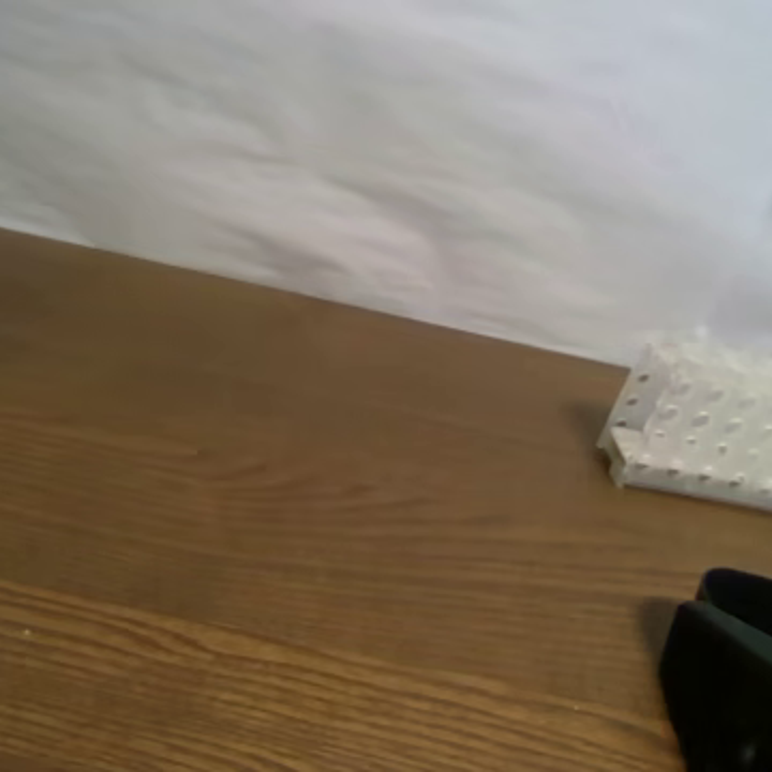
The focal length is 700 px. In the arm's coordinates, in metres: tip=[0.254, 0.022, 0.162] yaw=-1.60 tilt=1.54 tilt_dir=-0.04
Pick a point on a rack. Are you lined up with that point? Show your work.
Rack: pixel (764, 425)
Where the gripper would land if it went straight down: below the image
Offset right in the image ≈ 0.289 m
Offset up in the image ≈ 0.325 m
Image right, in the arm's axes = (cos(yaw), sin(yaw)) = (cos(-1.60), sin(-1.60)) = (-0.029, -1.000)
Image up, in the arm's axes = (-sin(yaw), cos(yaw)) = (1.000, -0.029)
Move = offset right * image right + offset up * image up = 0.289 * (-0.029, -1.000) + 0.325 * (1.000, -0.029) = (0.317, -0.298) m
Target = tip + move = (0.254, 0.022) + (0.317, -0.298) = (0.571, -0.276) m
Distance to move = sqrt(0.317^2 + (-0.298)^2) = 0.435 m
Lined up (within 0.02 m)? 0.435 >= 0.02, so no
